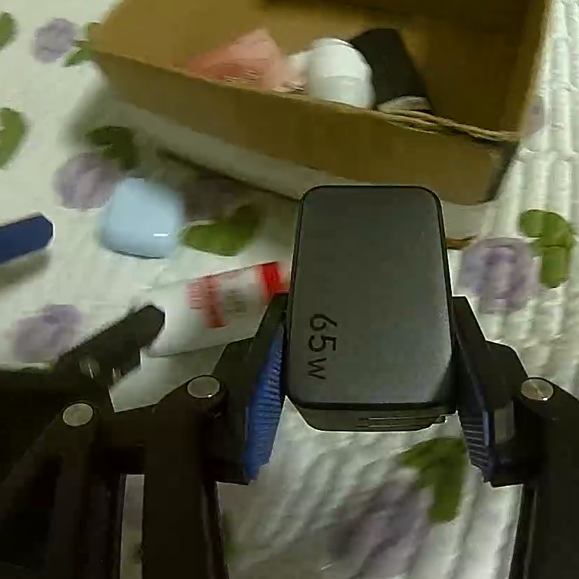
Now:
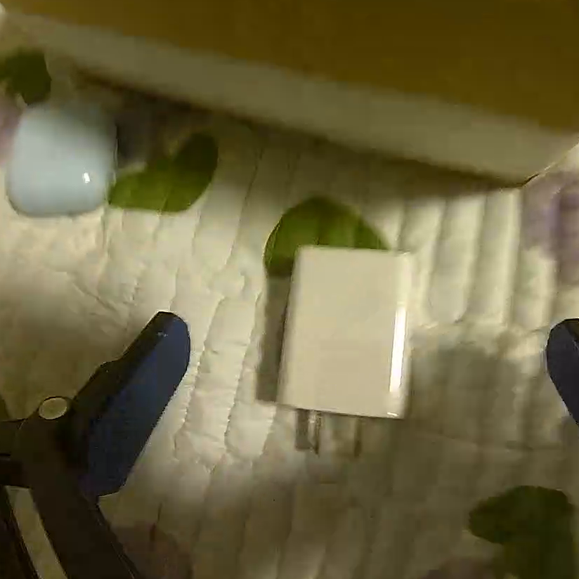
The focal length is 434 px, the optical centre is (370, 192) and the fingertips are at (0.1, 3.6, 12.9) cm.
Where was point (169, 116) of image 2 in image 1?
[228, 189]
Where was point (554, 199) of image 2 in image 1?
[483, 257]
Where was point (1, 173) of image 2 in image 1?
[99, 218]
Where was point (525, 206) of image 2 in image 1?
[463, 261]
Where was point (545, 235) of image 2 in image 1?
[474, 280]
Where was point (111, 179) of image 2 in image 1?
[183, 229]
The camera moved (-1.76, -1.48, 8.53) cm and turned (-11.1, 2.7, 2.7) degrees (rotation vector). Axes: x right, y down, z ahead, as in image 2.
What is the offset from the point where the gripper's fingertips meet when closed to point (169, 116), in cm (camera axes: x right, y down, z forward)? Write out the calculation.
Match in image 1: (228, 189)
Lens distortion: too large to triangulate
Depth by eye ~ 16.6 cm
Right of the camera ~ -8.4 cm
Down from the camera ~ -3.2 cm
From the fingertips = (right, down, depth) - fingertips = (-8.4, -3.2, 16.6) - (0.1, 3.6, 12.9) = (-8.5, -6.8, 3.7) cm
If I closed now, would that point be between the fingertips? no
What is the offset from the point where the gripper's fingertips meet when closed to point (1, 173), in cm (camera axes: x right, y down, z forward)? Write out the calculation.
Match in image 1: (99, 218)
Lens distortion: too large to triangulate
Depth by eye ~ 14.1 cm
Right of the camera ~ -16.5 cm
Down from the camera ~ -0.9 cm
From the fingertips = (right, down, depth) - fingertips = (-16.5, -0.9, 14.1) - (0.1, 3.6, 12.9) = (-16.6, -4.5, 1.2) cm
If I closed now, would that point be between the fingertips? no
